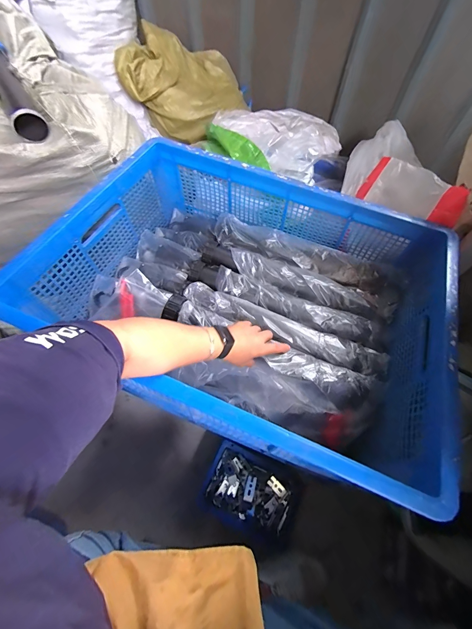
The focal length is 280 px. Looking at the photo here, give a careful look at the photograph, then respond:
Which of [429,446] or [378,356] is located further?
[378,356]

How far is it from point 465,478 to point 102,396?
78.2 cm

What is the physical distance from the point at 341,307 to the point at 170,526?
2.197 ft

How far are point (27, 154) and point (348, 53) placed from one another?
1106 mm

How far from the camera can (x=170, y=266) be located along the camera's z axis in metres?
0.78

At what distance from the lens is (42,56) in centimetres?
67.1

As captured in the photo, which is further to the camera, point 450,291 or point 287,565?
point 287,565

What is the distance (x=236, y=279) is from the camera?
691mm

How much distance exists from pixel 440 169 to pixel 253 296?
999mm

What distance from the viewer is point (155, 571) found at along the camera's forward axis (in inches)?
15.10

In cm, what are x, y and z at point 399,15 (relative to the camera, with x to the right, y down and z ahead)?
(53.6, -98.3, 78.8)

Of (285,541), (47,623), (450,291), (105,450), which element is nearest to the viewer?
(47,623)

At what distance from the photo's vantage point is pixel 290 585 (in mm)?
687

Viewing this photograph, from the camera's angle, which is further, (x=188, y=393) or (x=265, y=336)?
(x=265, y=336)

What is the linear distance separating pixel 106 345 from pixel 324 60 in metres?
1.28

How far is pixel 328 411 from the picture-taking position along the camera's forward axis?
0.60 metres

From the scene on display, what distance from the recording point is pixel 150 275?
0.76m

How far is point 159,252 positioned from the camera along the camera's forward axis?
0.79 meters

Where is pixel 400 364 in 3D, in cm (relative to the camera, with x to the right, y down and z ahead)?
(37.3, 10.5, 61.8)

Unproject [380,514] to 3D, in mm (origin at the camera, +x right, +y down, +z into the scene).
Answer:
(399, 538, 794)

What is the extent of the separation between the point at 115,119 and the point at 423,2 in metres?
1.02

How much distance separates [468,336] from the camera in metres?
1.00

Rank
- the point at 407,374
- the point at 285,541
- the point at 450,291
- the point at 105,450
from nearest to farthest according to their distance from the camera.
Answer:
the point at 450,291 → the point at 407,374 → the point at 285,541 → the point at 105,450
